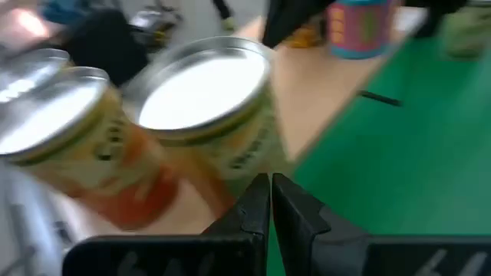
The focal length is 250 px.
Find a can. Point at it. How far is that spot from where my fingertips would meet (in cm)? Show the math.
Where the fingertips would meet: pixel (270, 183), depth: about 11.0 cm
Can: pixel (72, 140), depth: about 12.0 cm
Ahead = object depth - fingertip depth = 12.0 - 11.0 = 1.0 cm
Right of the fingertips: about -9.6 cm
Down from the fingertips: about -1.9 cm
Straight-line distance = sqrt(ahead^2 + right^2 + down^2) = sqrt(1.0^2 + (-9.6)^2 + (-1.9)^2) = 9.8 cm
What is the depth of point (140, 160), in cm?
15.4
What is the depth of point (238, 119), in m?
0.106
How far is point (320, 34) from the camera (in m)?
0.277
